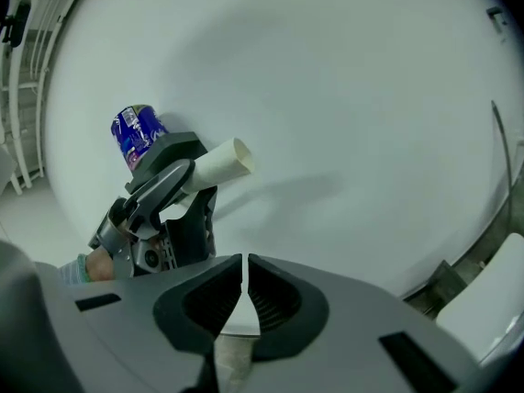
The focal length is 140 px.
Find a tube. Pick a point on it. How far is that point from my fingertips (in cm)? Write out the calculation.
Where the fingertips would meet: pixel (237, 250), depth ≈ 10.7 cm
Tube: pixel (220, 162), depth ≈ 12.8 cm
Forward = object depth − fingertip depth = 12.8 − 10.7 = 2.1 cm
Right of the fingertips ≈ -1.7 cm
Down from the fingertips ≈ -7.4 cm
Straight-line distance = √(forward² + right² + down²) = √(2.1² + (-1.7)² + (-7.4)²) = 7.9 cm
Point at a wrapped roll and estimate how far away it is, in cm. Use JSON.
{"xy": [137, 133], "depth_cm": 18.9}
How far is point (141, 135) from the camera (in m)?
0.19
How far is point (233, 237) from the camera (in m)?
0.33
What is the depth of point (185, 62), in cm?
20.9
